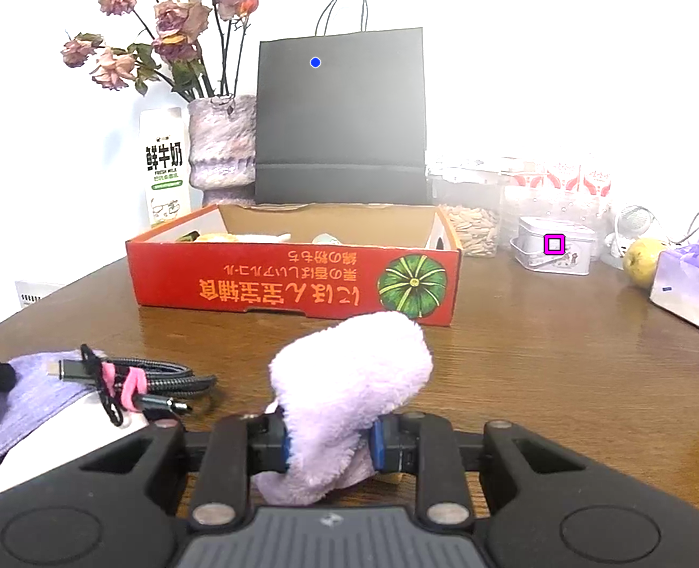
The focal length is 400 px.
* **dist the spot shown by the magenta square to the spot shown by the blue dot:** 419 mm
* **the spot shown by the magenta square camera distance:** 489 mm
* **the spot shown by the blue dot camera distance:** 509 mm
